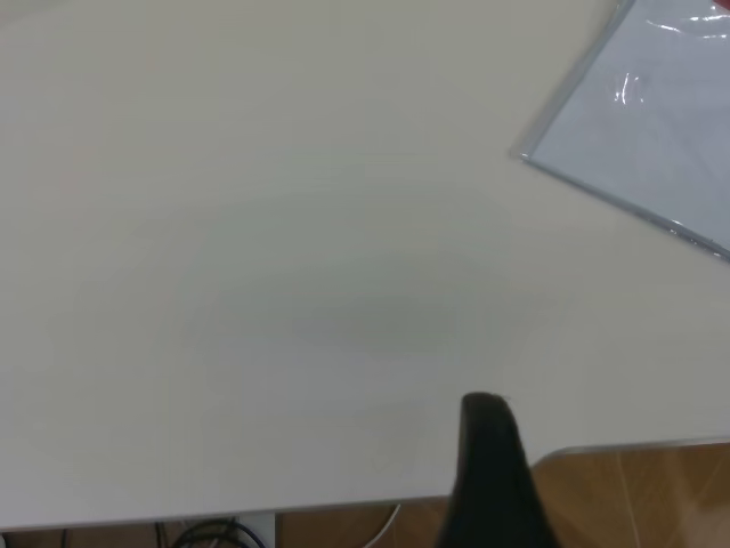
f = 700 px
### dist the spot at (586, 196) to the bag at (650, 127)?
The distance is about 87 mm.

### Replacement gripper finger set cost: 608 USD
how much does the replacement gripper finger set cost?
608 USD

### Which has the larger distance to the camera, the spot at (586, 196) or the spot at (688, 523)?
The spot at (688, 523) sits farther back.

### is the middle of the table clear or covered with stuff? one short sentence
The middle of the table is clear.

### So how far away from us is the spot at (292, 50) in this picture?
Estimated at 615 mm.

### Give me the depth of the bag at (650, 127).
It's 572 mm away.

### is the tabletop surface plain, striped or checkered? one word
plain

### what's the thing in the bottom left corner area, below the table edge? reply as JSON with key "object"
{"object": "black cables"}

